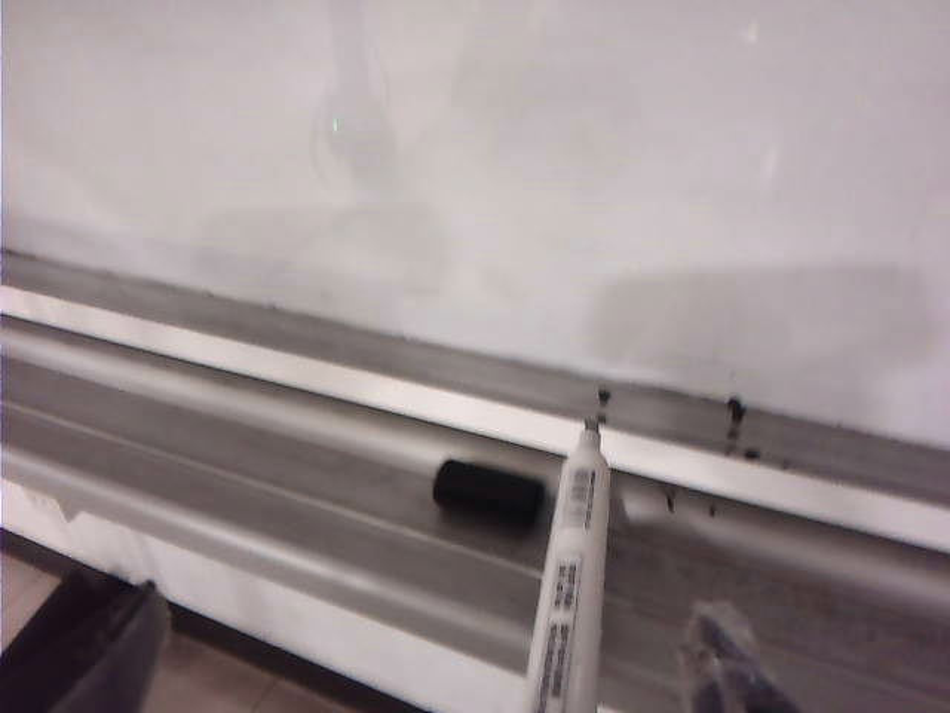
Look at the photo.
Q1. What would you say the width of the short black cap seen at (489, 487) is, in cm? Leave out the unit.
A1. 1.3

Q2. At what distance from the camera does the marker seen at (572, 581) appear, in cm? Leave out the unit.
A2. 15.9

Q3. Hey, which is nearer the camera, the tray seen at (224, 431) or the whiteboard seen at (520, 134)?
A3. whiteboard

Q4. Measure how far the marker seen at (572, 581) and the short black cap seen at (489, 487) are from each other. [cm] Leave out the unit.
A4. 5.1

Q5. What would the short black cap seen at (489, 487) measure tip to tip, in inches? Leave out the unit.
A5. 1.3

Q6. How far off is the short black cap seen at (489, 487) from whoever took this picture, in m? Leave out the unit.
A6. 0.205

